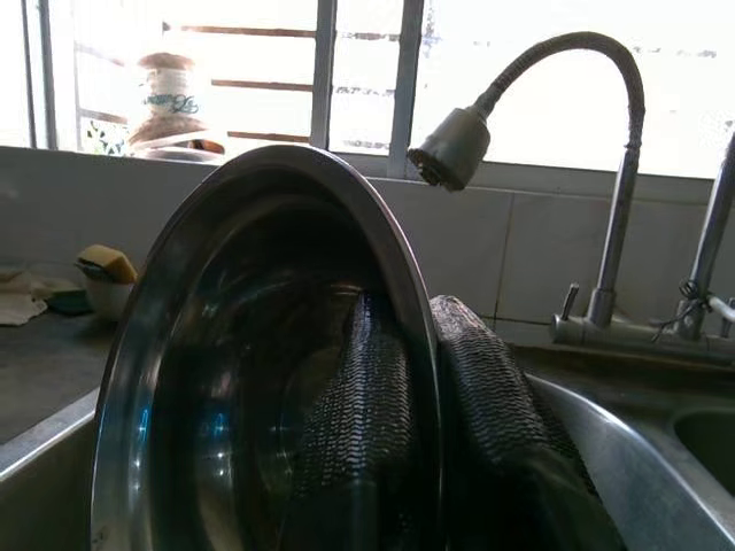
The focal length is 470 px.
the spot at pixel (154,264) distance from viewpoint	16.5 cm.
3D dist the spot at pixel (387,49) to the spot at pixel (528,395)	63.5 cm.
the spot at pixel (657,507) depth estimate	34.4 cm.
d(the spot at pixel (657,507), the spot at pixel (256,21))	79.6 cm.
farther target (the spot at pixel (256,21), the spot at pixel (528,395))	The spot at pixel (256,21).
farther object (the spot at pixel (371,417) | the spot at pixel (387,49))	The spot at pixel (387,49).
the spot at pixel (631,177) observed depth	42.4 cm.
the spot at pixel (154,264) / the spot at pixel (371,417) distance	13.2 cm.
